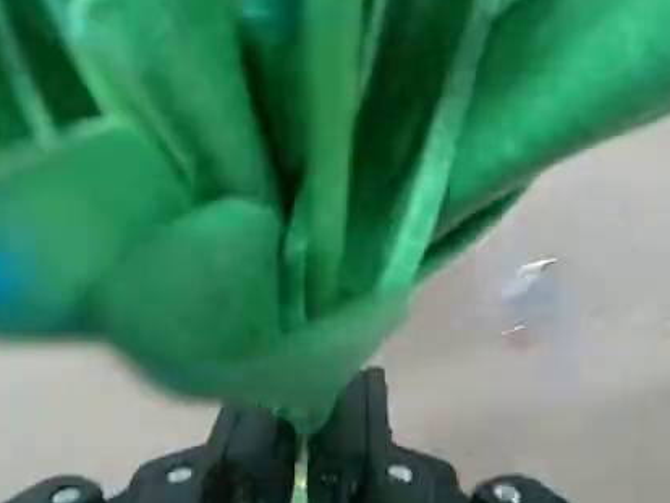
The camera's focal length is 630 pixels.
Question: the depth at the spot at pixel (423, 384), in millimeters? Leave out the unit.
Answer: 531

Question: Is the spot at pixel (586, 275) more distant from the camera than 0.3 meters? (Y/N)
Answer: Y

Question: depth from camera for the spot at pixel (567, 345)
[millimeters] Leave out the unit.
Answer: 522

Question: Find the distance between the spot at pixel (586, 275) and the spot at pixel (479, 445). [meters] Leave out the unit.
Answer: 0.168

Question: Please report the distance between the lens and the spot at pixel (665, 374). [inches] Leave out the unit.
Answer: 20.1

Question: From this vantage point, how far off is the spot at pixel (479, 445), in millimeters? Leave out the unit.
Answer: 520

